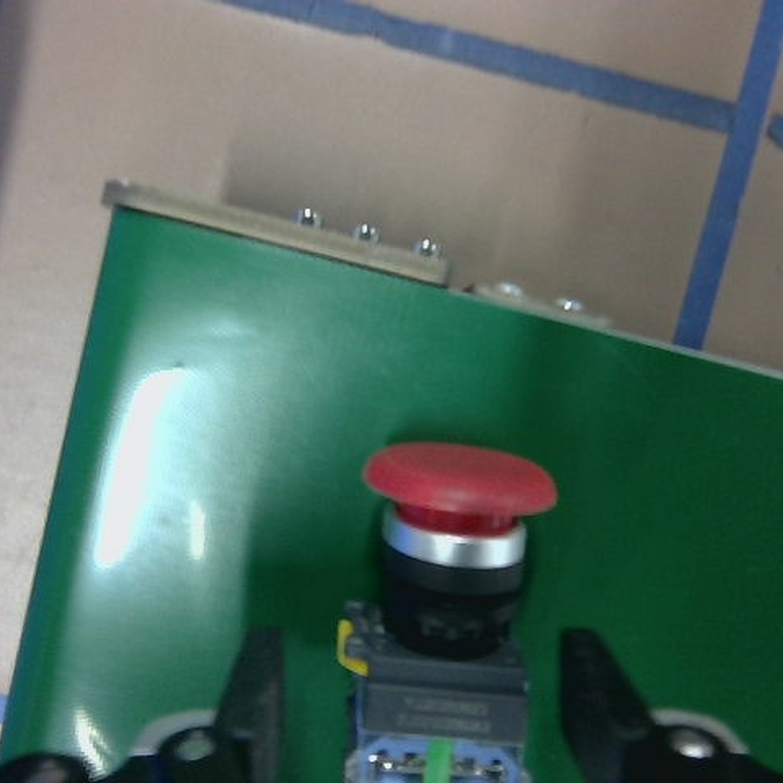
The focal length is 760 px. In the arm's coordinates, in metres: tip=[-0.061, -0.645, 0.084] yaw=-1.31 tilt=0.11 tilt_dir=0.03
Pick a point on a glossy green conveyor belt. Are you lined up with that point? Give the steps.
Glossy green conveyor belt: pixel (715, 537)
Spot straight below the gripper: (431, 665)
Error right in the picture ≈ 0.071 m
Error up in the picture ≈ 0.021 m
Picture right, in the arm's axes = (cos(yaw), sin(yaw)) = (cos(-1.31), sin(-1.31)) = (0.258, -0.966)
Picture up, in the arm's axes = (-sin(yaw), cos(yaw)) = (0.966, 0.258)
Move = error right * picture right + error up * picture up = 0.071 * (0.258, -0.966) + 0.021 * (0.966, 0.258) = (0.039, -0.063) m
Goal = tip + move = (-0.061, -0.645) + (0.039, -0.063) = (-0.022, -0.708) m
Distance to move = sqrt(0.039^2 + (-0.063)^2) = 0.074 m
Lined up (within 0.02 m)? 0.074 >= 0.02, so no
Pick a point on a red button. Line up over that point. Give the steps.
Red button: pixel (451, 488)
Spot straight below the gripper: (431, 665)
Error right in the picture ≈ 0.005 m
Error up in the picture ≈ 0.038 m
Picture right, in the arm's axes = (cos(yaw), sin(yaw)) = (cos(-1.31), sin(-1.31)) = (0.258, -0.966)
Picture up, in the arm's axes = (-sin(yaw), cos(yaw)) = (0.966, 0.258)
Move = error right * picture right + error up * picture up = 0.005 * (0.258, -0.966) + 0.038 * (0.966, 0.258) = (0.038, 0.005) m
Goal = tip + move = (-0.061, -0.645) + (0.038, 0.005) = (-0.023, -0.640) m
Distance to move = sqrt(0.038^2 + 0.005^2) = 0.038 m
Lined up already (within 0.02 m)? 0.038 >= 0.02, so no
